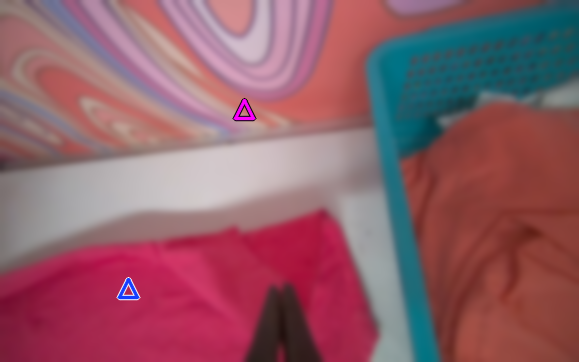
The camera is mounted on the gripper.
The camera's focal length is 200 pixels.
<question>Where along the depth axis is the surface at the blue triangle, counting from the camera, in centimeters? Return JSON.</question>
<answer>{"result_cm": 29.2}</answer>
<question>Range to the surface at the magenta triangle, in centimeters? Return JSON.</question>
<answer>{"result_cm": 33.9}</answer>
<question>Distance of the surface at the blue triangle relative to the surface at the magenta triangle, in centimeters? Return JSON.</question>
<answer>{"result_cm": 30.4}</answer>
